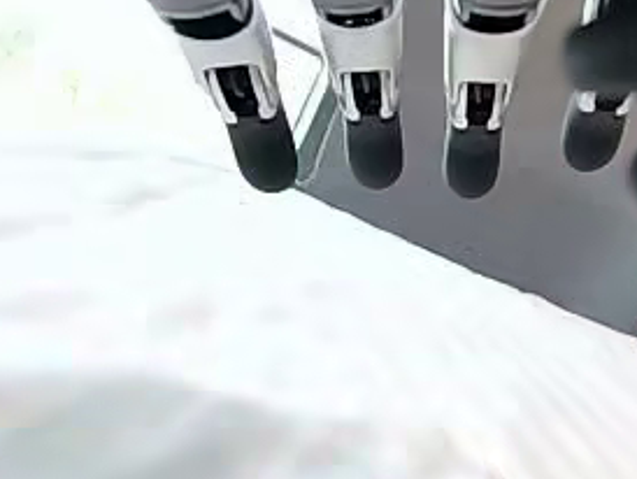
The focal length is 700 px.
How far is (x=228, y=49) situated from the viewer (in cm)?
13.7

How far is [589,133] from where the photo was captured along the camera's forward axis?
6.57 inches

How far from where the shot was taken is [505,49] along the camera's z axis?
0.488 ft

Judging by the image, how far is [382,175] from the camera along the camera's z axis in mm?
182

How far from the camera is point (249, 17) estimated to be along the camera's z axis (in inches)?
5.04

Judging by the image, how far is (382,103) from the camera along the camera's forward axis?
0.544ft
